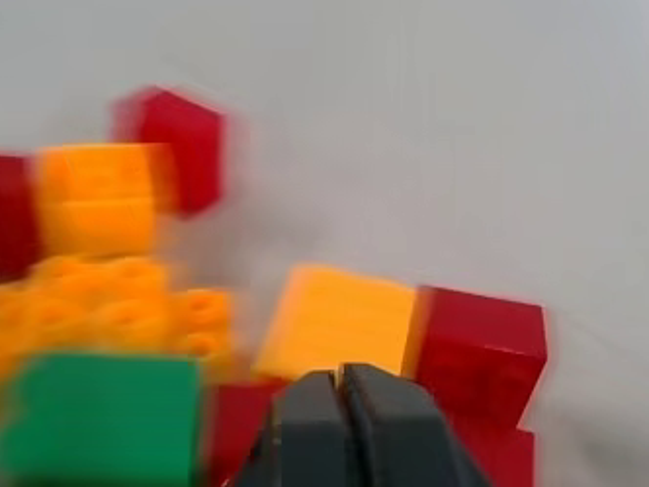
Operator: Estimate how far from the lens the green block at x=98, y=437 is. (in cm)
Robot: Approx. 14.4 cm
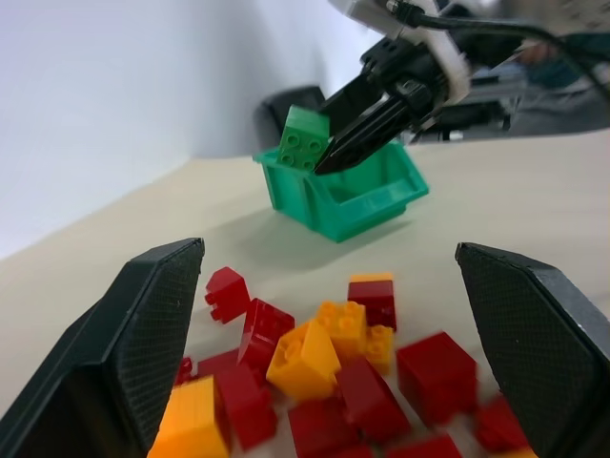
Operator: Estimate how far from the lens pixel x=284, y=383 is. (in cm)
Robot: Approx. 20.1 cm
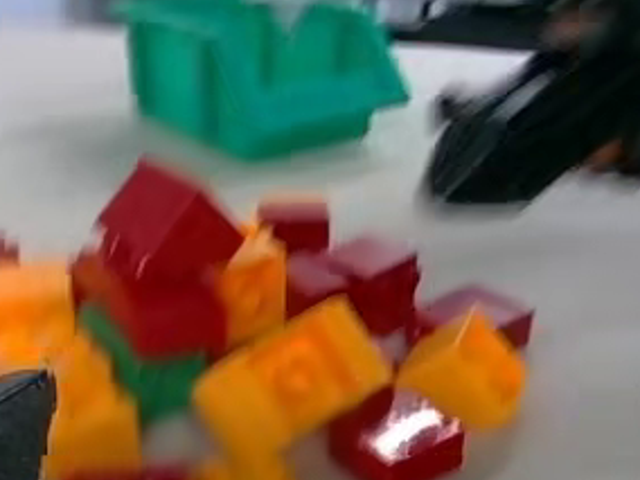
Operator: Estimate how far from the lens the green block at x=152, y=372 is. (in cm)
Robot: Approx. 27.9 cm
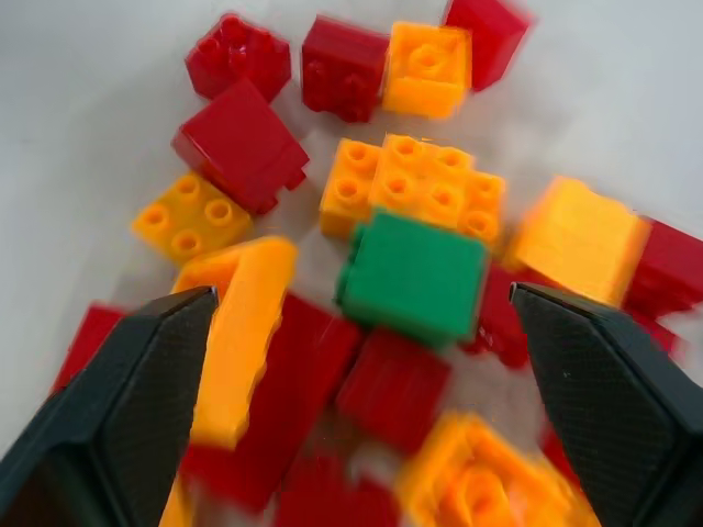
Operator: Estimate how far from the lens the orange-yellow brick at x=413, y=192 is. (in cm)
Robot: Approx. 15.0 cm
